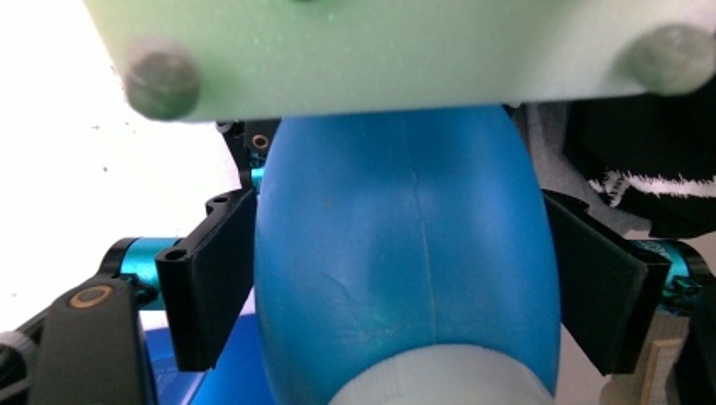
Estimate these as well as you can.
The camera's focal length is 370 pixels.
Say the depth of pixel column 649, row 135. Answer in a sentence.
Pixel column 649, row 135 is at a depth of 33.3 centimetres.
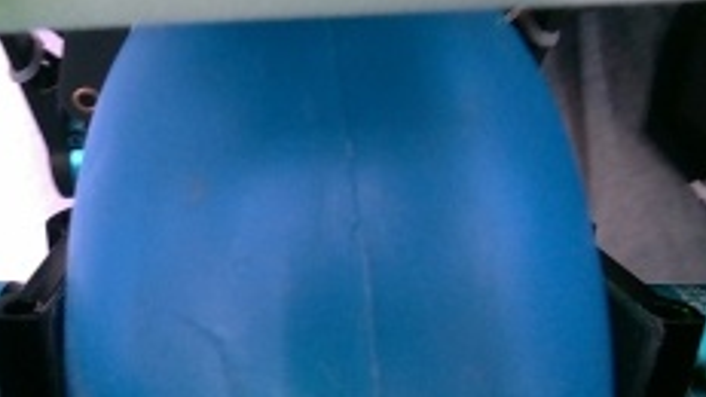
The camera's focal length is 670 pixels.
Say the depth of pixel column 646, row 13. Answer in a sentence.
Pixel column 646, row 13 is at a depth of 42.5 centimetres.
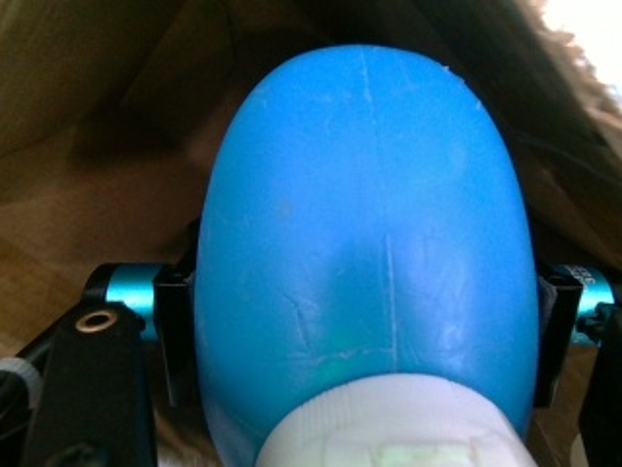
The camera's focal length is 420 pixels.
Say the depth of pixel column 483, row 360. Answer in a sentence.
Pixel column 483, row 360 is at a depth of 6.7 centimetres.
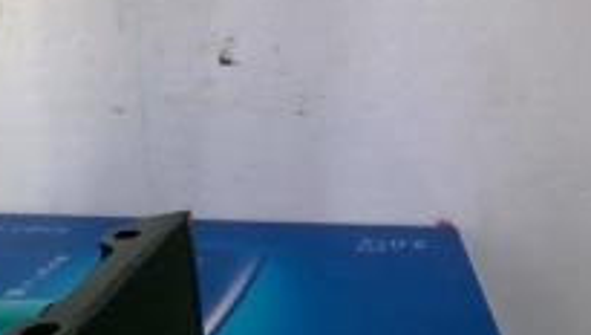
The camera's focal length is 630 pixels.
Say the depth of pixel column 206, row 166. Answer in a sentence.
Pixel column 206, row 166 is at a depth of 32.5 centimetres.
